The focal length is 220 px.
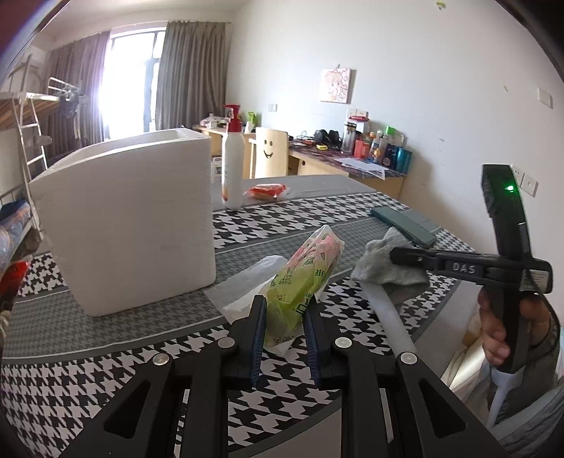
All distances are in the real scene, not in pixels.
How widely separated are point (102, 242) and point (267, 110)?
2517 mm

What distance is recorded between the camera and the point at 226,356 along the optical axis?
70mm

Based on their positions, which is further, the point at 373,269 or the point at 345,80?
the point at 345,80

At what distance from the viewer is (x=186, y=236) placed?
0.616 feet

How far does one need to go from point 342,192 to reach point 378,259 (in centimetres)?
38.4

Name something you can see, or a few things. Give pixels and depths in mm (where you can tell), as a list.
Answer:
- sock [384, 271]: 218 mm
- houndstooth tablecloth [88, 381]
- white foam box [130, 218]: 146 mm
- lotion bottle [233, 166]: 364 mm
- red packet [266, 192]: 451 mm

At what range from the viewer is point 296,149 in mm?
1130

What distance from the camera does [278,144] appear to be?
3.696ft

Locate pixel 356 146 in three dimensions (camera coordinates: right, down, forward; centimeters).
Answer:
(45.4, -61.4, 119.8)

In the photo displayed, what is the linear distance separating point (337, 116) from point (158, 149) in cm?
165.1

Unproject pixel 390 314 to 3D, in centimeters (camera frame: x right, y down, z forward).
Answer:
(10.6, 6.9, 19.0)

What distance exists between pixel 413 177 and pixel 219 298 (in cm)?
129.2

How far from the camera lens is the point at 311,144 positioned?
1.351 m

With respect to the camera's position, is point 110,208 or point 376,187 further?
point 376,187

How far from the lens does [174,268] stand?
19.8 centimetres

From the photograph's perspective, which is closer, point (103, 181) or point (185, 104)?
point (103, 181)

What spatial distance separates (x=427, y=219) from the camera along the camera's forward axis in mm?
513

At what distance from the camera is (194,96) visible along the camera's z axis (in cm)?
271.7
